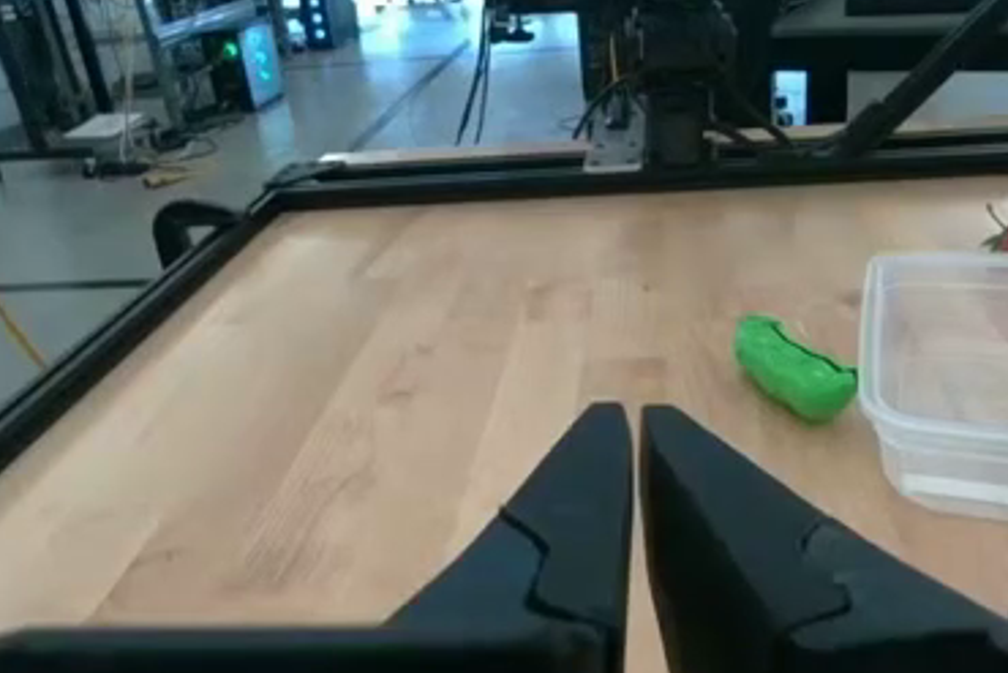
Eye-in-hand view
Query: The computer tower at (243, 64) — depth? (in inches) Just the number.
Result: 175.6
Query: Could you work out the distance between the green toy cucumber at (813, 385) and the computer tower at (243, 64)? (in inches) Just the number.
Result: 179.4
